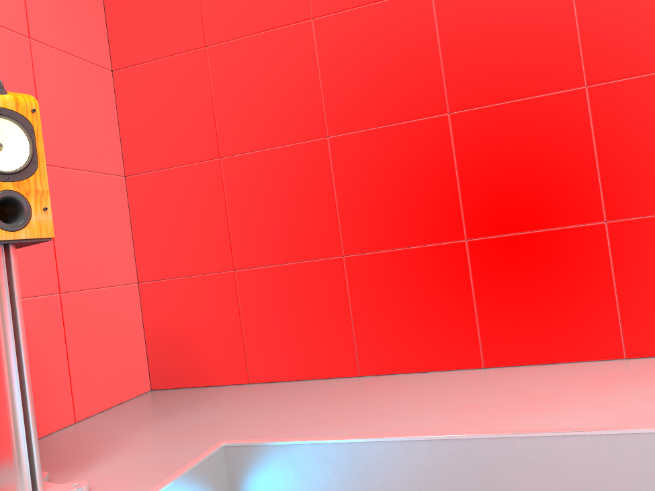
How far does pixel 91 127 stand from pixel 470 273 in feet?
5.65

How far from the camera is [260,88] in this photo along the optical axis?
2.56m

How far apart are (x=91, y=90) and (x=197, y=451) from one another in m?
1.71

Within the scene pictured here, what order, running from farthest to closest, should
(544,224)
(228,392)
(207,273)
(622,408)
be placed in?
(207,273) → (228,392) → (544,224) → (622,408)

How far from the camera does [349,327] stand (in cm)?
246

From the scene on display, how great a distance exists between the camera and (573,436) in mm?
1465

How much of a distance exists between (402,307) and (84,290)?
1289 mm

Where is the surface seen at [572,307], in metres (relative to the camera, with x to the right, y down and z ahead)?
(0.90, 0.23, 2.20)

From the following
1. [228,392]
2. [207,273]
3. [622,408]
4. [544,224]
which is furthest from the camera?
[207,273]

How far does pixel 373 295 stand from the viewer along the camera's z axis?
2427 mm

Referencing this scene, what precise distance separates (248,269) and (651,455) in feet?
5.47

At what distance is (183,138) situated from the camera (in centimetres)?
268

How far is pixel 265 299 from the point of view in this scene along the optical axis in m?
2.57

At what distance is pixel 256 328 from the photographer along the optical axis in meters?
2.59

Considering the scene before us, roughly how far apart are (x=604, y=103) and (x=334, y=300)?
126 cm

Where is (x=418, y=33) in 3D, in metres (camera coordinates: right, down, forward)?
(0.36, -0.84, 2.35)

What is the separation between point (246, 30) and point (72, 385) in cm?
162

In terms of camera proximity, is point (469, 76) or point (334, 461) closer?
point (334, 461)

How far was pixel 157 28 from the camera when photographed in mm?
2705

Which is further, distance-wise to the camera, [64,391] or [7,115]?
[64,391]

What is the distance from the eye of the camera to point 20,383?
1458mm

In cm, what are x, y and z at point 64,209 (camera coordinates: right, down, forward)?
(-105, -14, 237)

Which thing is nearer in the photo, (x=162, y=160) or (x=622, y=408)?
(x=622, y=408)
